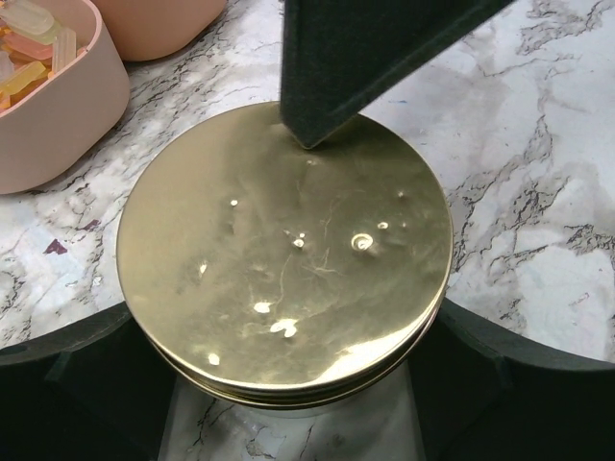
To grasp the round gold lid near (282, 268), the gripper must open about 7.8 centimeters.
The estimated depth of the round gold lid near (282, 268) from the camera is 8.5 centimeters.
